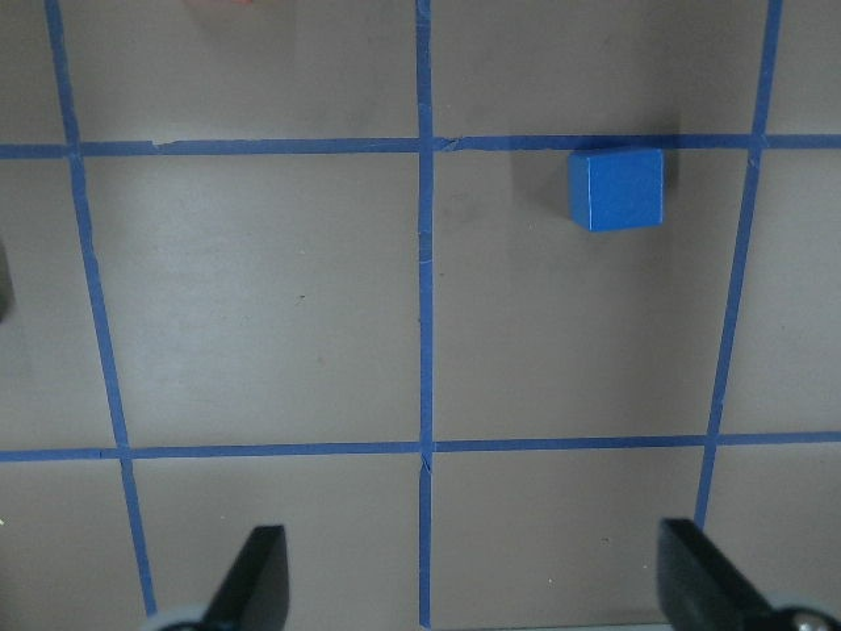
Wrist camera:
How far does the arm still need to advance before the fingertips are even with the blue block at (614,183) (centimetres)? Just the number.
24.6

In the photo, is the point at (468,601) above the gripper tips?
no

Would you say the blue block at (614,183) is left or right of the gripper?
right

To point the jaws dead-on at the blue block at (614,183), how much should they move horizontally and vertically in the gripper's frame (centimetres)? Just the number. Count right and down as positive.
11.0, -11.6

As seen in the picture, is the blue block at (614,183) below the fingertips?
no

